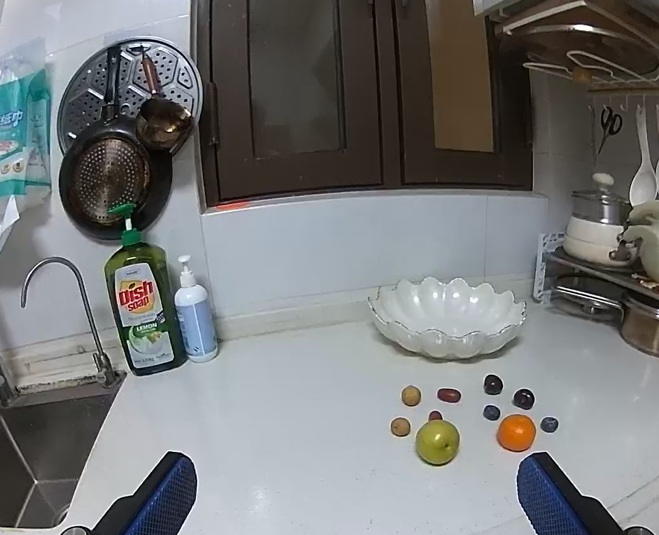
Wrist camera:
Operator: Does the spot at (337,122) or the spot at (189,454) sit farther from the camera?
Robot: The spot at (337,122).
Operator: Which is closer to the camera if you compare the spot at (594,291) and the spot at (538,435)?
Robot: The spot at (538,435).
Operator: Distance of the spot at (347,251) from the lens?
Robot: 76.9 centimeters.
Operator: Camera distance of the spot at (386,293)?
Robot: 74.8 centimeters.
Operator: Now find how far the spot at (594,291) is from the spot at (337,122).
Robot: 68.7 centimeters.
